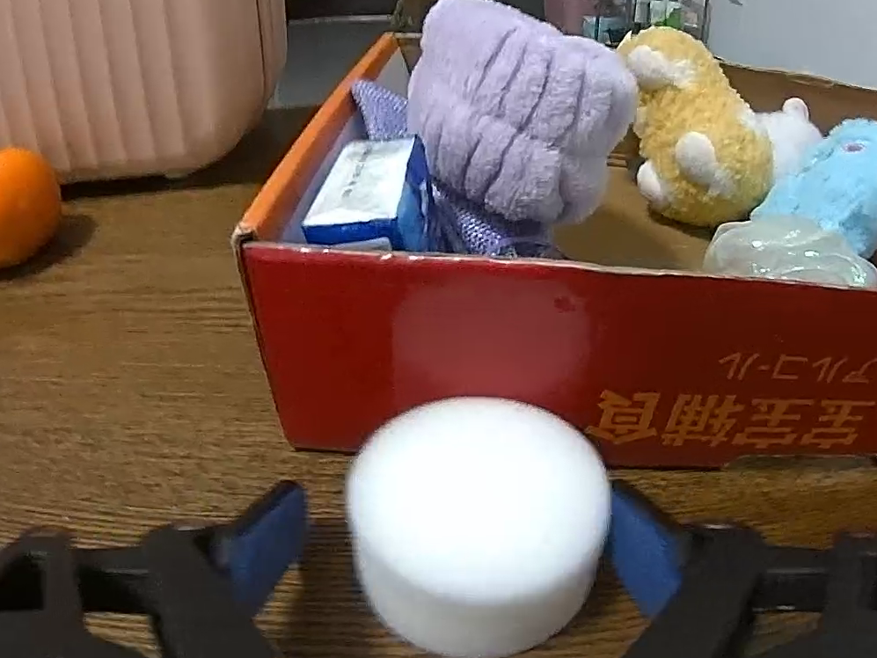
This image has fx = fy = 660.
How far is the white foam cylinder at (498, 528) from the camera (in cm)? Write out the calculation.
True span ≈ 5.5 cm
Endpoints: (350, 528), (606, 528)
Span in pixels = 606 − 350 = 256 px
Distance from the camera = focal length × true span ÷ span in pixels = 660 × 5.5 ÷ 256 = 14.2 cm
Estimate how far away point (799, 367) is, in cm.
15.3
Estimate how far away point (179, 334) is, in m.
0.232
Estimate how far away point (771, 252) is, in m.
0.183
